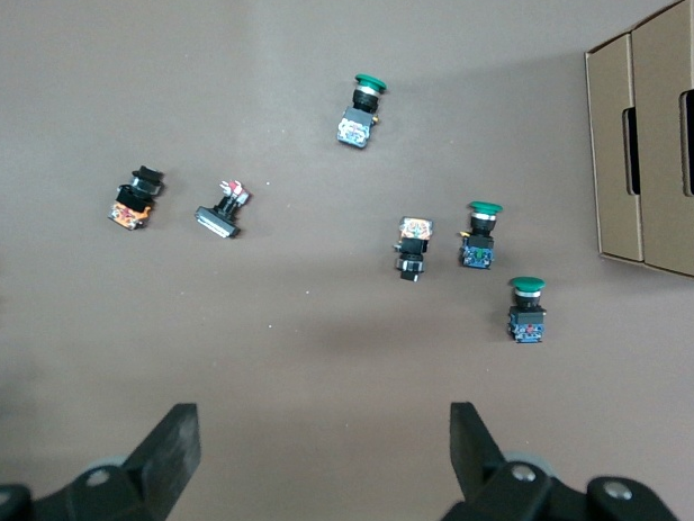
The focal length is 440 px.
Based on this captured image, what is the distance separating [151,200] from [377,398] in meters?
0.386

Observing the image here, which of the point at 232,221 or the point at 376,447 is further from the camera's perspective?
the point at 376,447

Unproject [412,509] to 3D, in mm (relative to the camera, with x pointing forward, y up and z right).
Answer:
(606, -349, 92)

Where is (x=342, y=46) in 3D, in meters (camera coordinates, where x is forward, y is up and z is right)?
(0.513, 0.253, -0.005)

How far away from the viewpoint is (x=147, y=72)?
20.62 inches

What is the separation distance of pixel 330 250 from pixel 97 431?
41.3 centimetres

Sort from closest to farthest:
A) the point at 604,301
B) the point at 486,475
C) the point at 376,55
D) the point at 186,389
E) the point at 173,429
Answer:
the point at 486,475 < the point at 173,429 < the point at 376,55 < the point at 604,301 < the point at 186,389

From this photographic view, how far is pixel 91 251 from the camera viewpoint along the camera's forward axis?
561 millimetres

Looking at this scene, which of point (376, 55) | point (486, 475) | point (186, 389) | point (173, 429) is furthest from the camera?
point (186, 389)

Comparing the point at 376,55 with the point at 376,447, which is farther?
the point at 376,447

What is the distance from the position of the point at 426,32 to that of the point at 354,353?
0.406 meters

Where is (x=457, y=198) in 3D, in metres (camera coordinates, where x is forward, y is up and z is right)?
(0.537, 0.077, 0.136)

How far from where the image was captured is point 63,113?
534mm

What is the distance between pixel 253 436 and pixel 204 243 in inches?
10.66

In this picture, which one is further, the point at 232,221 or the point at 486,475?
the point at 232,221

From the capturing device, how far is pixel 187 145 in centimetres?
53.6

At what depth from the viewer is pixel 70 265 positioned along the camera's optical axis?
1.853 ft

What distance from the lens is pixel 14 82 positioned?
0.530 m

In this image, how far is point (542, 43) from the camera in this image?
505 millimetres

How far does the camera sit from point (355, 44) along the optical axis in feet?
1.679

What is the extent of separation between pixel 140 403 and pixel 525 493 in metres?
0.609

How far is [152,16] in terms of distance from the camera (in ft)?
1.685

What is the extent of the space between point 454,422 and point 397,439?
1.600ft
